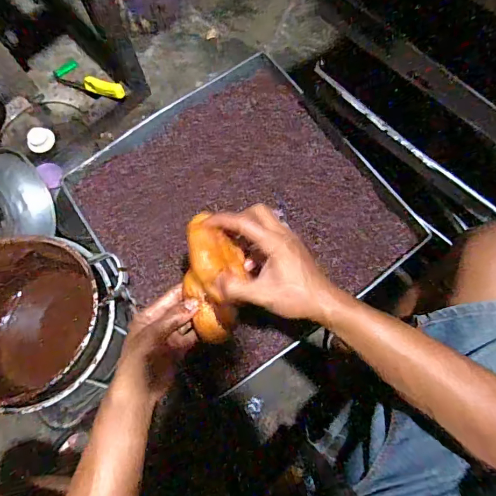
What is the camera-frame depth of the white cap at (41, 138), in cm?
88.7
